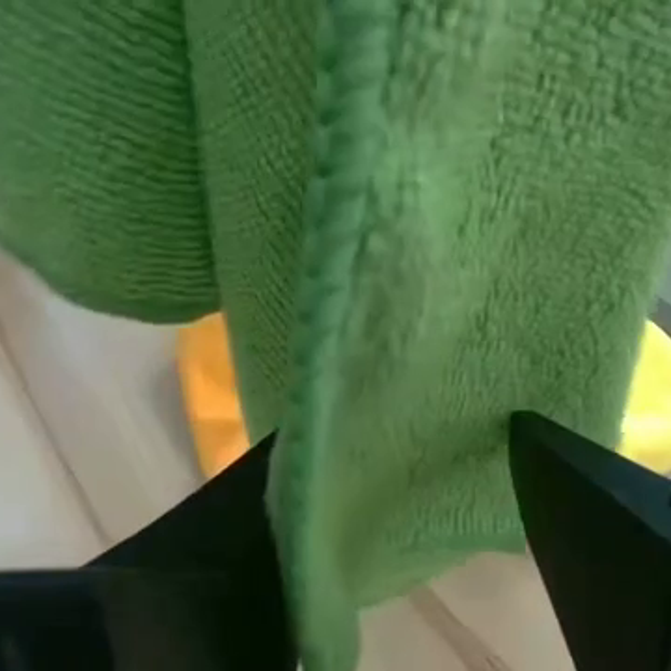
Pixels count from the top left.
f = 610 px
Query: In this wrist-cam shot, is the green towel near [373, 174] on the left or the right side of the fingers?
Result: left
